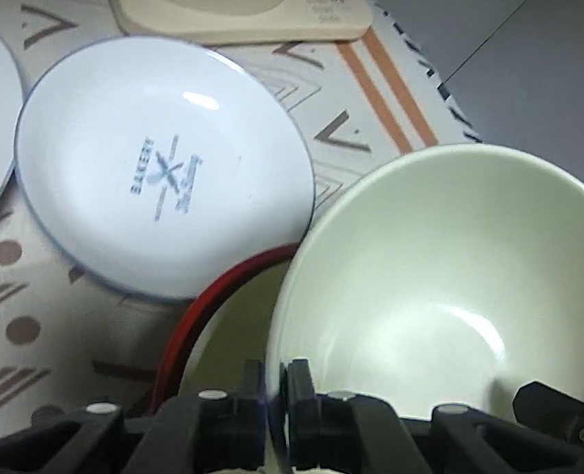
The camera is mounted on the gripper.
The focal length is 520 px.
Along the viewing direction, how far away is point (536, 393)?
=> 17.9 cm.
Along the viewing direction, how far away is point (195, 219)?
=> 29.4 cm.
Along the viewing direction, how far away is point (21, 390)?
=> 21.7 cm.
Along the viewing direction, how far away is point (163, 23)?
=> 32.2 cm.
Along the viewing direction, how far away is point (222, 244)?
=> 29.5 cm.
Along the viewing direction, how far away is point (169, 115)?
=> 30.9 cm.
